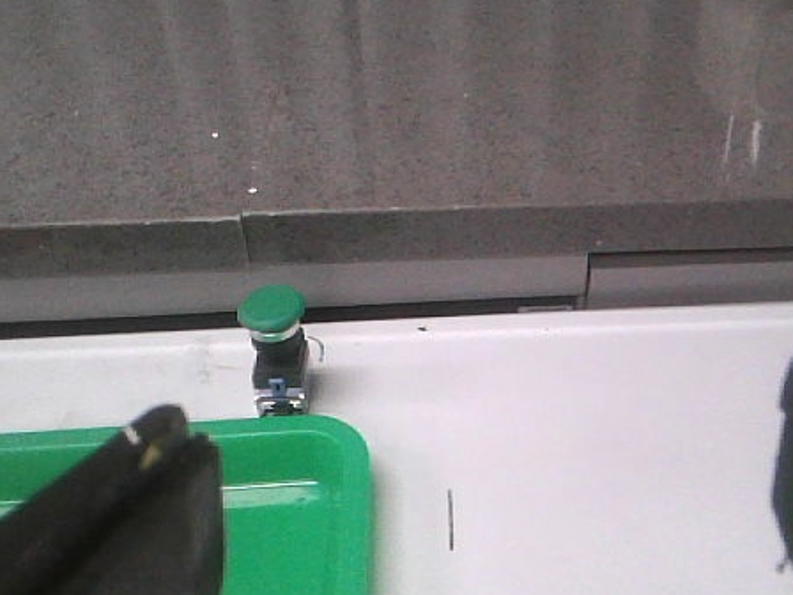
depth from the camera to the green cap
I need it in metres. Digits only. 0.506
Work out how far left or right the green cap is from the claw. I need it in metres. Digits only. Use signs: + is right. -0.123
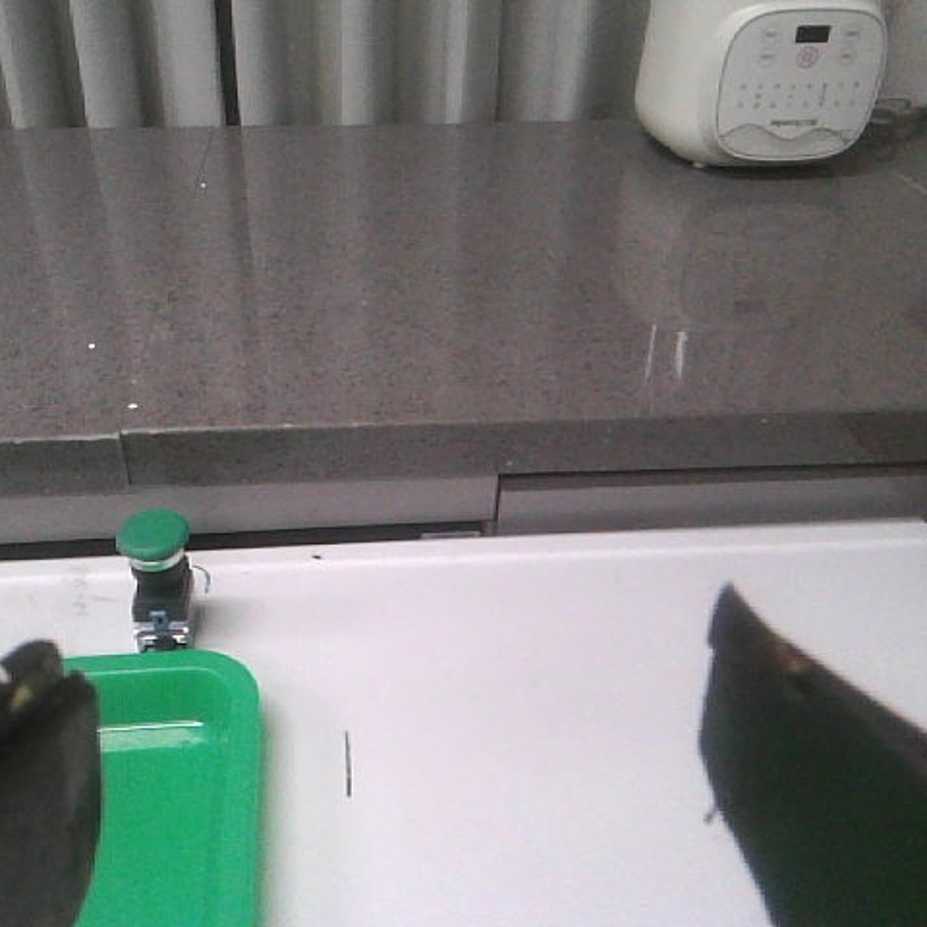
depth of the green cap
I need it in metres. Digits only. 0.507
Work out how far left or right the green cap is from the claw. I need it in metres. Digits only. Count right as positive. -0.123
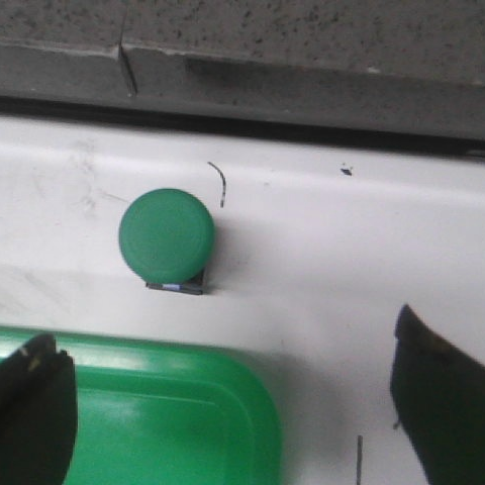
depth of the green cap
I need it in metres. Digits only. 0.196
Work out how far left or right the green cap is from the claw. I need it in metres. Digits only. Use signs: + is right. -0.025
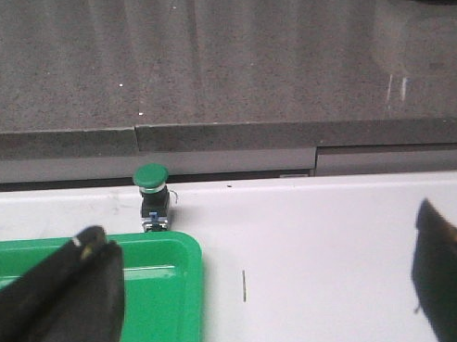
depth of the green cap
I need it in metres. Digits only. 0.507
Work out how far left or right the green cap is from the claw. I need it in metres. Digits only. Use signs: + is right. -0.121
